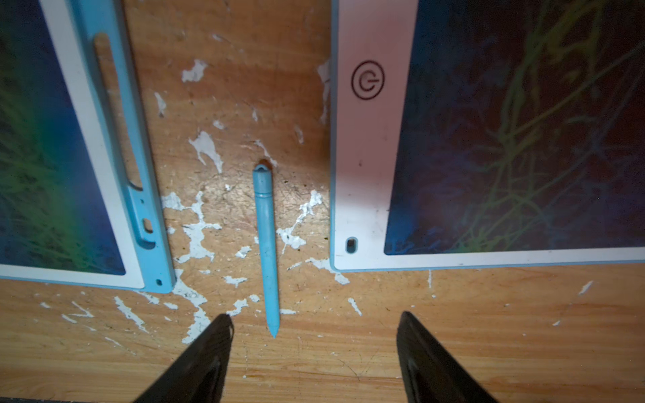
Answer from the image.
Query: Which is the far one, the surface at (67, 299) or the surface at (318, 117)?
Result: The surface at (67, 299)
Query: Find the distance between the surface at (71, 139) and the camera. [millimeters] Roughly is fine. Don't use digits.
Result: One hundred millimetres
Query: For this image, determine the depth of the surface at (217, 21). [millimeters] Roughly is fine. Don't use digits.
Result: Eighty-five millimetres
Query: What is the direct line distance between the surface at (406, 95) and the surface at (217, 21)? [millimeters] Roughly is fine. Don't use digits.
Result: Seventy-eight millimetres
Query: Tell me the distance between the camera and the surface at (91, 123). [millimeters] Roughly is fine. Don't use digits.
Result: Ninety-eight millimetres
